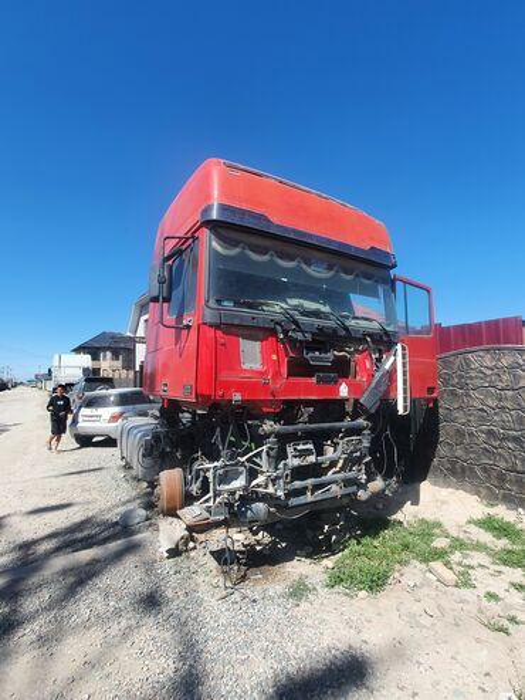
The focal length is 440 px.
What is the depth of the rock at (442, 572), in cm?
416.4
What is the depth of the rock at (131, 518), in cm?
608.2
